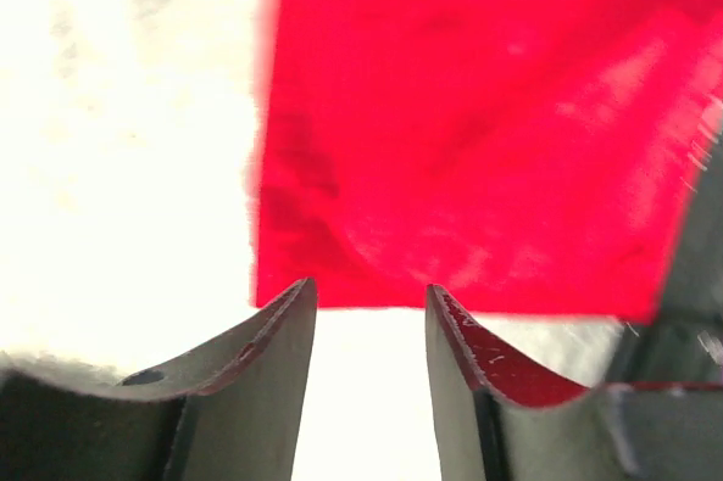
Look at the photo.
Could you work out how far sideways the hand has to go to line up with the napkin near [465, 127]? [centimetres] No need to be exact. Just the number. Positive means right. +4
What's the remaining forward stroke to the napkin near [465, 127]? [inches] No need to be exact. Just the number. 4
